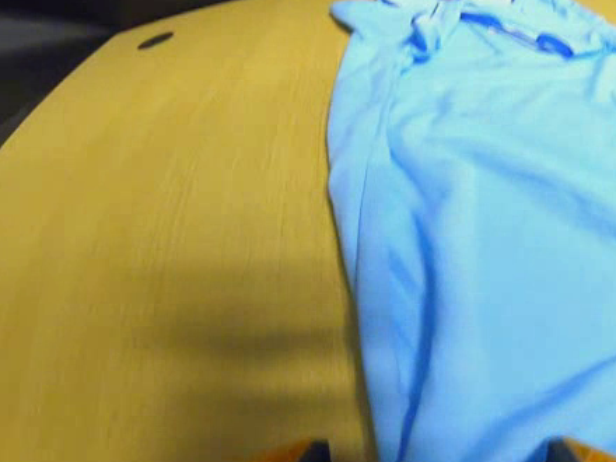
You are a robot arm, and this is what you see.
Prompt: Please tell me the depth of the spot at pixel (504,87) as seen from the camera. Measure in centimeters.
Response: Its depth is about 28.2 centimeters.

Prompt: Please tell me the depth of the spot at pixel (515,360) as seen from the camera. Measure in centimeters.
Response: Its depth is about 14.8 centimeters.

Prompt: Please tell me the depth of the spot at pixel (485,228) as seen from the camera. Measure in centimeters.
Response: Its depth is about 19.5 centimeters.

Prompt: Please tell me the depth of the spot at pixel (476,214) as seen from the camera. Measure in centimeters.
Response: Its depth is about 20.2 centimeters.

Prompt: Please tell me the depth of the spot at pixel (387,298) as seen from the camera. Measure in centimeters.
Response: Its depth is about 17.8 centimeters.

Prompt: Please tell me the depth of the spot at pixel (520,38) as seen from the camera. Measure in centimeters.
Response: Its depth is about 34.0 centimeters.

